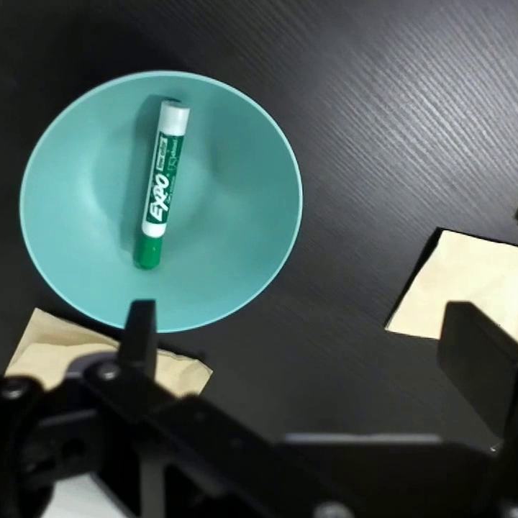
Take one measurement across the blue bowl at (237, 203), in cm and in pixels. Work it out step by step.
Actual span ≈ 17.1 cm
Edges: (22, 185), (300, 216)
Span in pixels = sqrt((300 - 22)^2 + (216 - 185)^2) = 280 px
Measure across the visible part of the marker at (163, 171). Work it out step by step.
Actual span ≈ 12.4 cm
Edges: (146, 269), (176, 101)
Span in pixels = sqrt((176 - 146)^2 + (269 - 101)^2) = 171 px
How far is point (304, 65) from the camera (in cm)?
35.3
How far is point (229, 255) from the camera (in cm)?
38.6
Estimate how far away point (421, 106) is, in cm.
38.1
